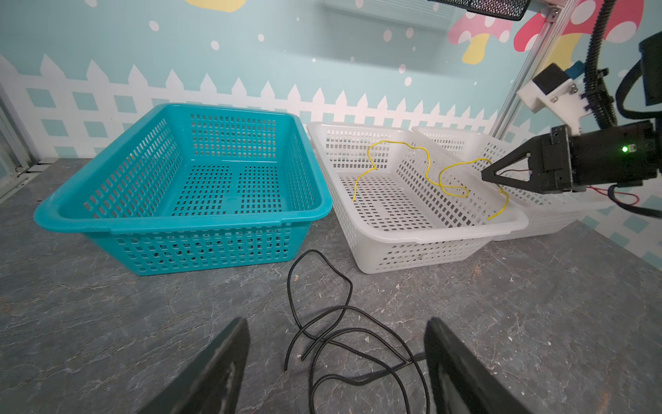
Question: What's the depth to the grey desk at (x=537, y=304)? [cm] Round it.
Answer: about 34 centimetres

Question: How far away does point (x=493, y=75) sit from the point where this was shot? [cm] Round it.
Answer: about 68 centimetres

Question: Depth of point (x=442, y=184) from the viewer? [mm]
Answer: about 452 millimetres

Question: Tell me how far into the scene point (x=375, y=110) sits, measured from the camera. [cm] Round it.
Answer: about 63 centimetres

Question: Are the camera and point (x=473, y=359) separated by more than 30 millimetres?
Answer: yes

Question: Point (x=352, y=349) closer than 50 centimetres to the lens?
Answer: yes

